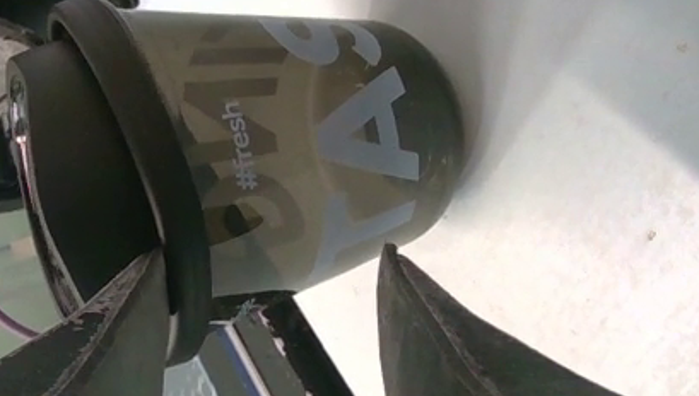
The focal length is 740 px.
Does point [164, 0] lie farther from the camera than the cup at [303, 157]?
A: Yes
B: No
A: Yes
Does point [679, 299] lie farther from the camera than point [446, 343]?
A: No
B: Yes
B: Yes
Does point [523, 203] lie farther from the camera than point [168, 164]?
A: No
B: Yes
B: Yes
In this picture, how far from the camera is point [646, 72]?
A: 1.3 inches
B: 6.1 inches
C: 2.8 inches
D: 13.4 inches
B: 6.1 inches
Find the distance between point [168, 72] and the camera.
A: 6.0 inches
B: 3.8 inches
A: 6.0 inches
If you stretched a string from point [446, 343] straight to the cup at [303, 157], how long would it be?
A: 1.7 inches
B: 3.1 inches
B: 3.1 inches
Kindly provide the distance between point [646, 72] and point [168, 72].
A: 6.7 inches
B: 3.9 inches
B: 3.9 inches
